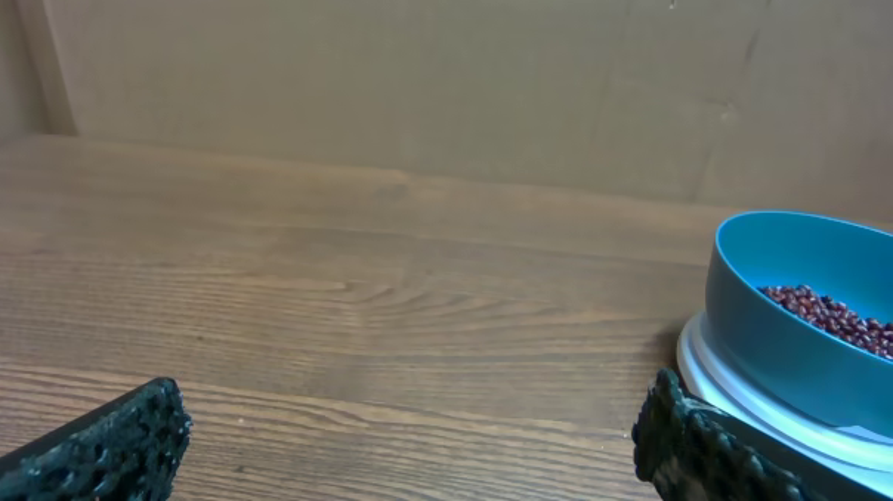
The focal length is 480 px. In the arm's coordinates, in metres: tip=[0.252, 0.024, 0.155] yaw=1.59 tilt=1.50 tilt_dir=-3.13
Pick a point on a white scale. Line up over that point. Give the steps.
White scale: at (852, 450)
Spot straight below the gripper: below the image
Offset right in the image: about 0.244 m
Offset up in the image: about 0.097 m
Image right, in the arm's axes = (cos(yaw), sin(yaw)) = (cos(1.59), sin(1.59)) = (-0.019, 1.000)
Image up, in the arm's axes = (-sin(yaw), cos(yaw)) = (-1.000, -0.019)
Move = offset right * image right + offset up * image up = 0.244 * (-0.019, 1.000) + 0.097 * (-1.000, -0.019) = (-0.102, 0.242) m
Goal = tip + move = (0.252, 0.024) + (-0.102, 0.242) = (0.150, 0.266) m
Length of the move = sqrt((-0.102)^2 + 0.242^2) = 0.263 m
Lined up already (within 0.02 m)? 0.263 >= 0.02, so no
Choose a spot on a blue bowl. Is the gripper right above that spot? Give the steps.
Blue bowl: at (779, 249)
Spot straight below the gripper: below the image
Offset right in the image: about 0.274 m
Offset up in the image: about 0.232 m
Image right, in the arm's axes = (cos(yaw), sin(yaw)) = (cos(1.59), sin(1.59)) = (-0.019, 1.000)
Image up, in the arm's axes = (-sin(yaw), cos(yaw)) = (-1.000, -0.019)
Move = offset right * image right + offset up * image up = 0.274 * (-0.019, 1.000) + 0.232 * (-1.000, -0.019) = (-0.237, 0.270) m
Goal = tip + move = (0.252, 0.024) + (-0.237, 0.270) = (0.015, 0.294) m
Length of the move = sqrt((-0.237)^2 + 0.270^2) = 0.359 m
Lined up (within 0.02 m)? 0.359 >= 0.02, so no
